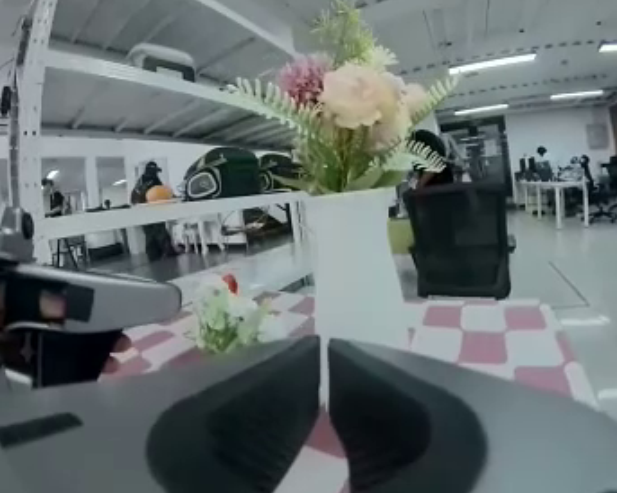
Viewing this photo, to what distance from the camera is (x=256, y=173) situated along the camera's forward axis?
131.1 cm

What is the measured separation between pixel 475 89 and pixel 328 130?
5685 millimetres

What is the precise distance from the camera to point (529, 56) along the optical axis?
2.29m

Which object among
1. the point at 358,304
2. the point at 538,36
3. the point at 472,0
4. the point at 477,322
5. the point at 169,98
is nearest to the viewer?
the point at 358,304

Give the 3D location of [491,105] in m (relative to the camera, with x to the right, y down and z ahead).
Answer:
(3.497, -2.632, 4.064)

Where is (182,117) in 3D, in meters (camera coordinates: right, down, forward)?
(-0.591, -0.575, 1.114)

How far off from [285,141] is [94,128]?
1.24 meters

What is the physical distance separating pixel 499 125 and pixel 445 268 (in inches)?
190.23

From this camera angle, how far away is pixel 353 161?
188 millimetres

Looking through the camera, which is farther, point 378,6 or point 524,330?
point 378,6

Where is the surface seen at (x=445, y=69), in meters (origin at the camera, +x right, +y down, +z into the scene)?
(2.225, -2.873, 3.536)

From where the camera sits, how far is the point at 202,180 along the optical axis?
1.14 metres

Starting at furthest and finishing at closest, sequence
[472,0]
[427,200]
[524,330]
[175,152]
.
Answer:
[175,152], [472,0], [427,200], [524,330]

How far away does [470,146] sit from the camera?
4.61m

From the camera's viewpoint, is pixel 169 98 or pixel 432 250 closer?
pixel 169 98

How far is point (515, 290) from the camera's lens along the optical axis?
1.93 metres

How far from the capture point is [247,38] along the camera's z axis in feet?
3.66

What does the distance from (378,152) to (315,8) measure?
116.07 inches

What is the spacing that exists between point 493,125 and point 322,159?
5.86 metres

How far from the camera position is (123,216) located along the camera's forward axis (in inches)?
25.84

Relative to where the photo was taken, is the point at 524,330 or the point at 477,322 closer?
the point at 524,330

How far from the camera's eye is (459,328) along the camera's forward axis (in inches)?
15.54

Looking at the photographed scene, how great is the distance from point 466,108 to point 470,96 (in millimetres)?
258
